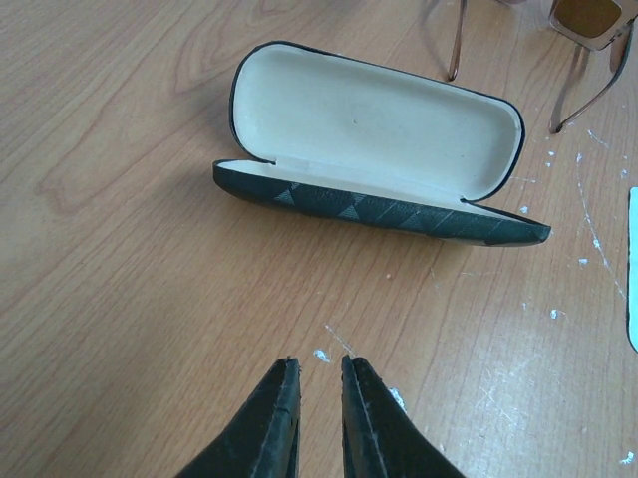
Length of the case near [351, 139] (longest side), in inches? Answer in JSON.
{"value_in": 6.1}
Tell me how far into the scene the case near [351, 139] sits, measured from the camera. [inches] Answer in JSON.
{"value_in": 8.3}
